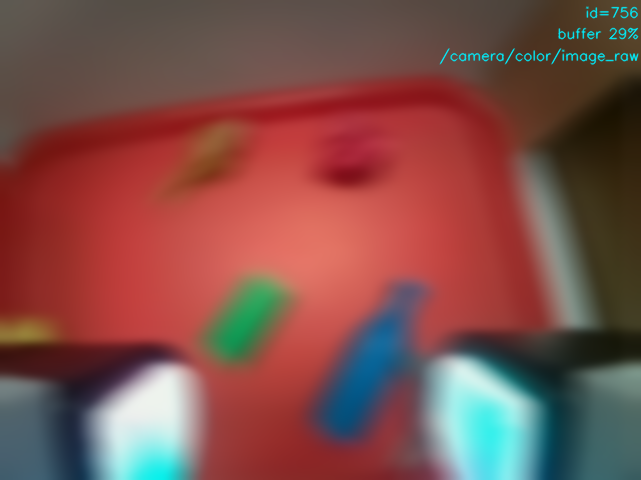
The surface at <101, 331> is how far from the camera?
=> 0.224 m
